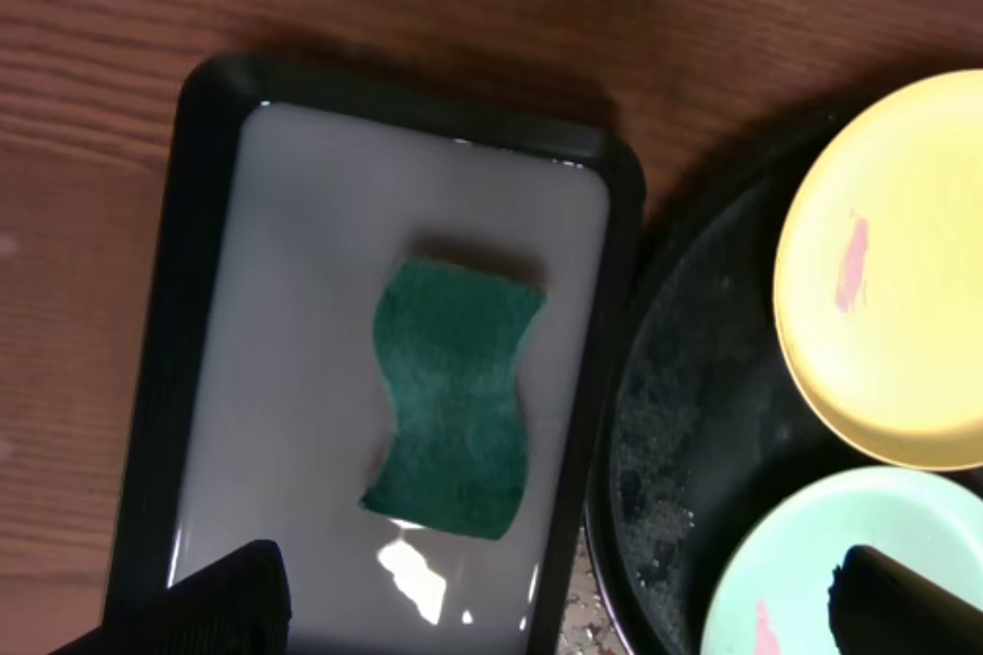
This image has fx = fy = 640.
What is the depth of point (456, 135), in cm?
28.7
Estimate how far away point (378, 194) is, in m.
0.289
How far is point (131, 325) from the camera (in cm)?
28.4
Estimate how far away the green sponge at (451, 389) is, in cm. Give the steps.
Physical size: about 11.1 cm
Opposite edges: (439, 528), (462, 269)
Apparent size = sqrt((462 - 439)^2 + (528 - 269)^2) = 260 px
Distance = focal length * physical size / apparent size = 640 * 11.1 / 260 = 27.3 cm
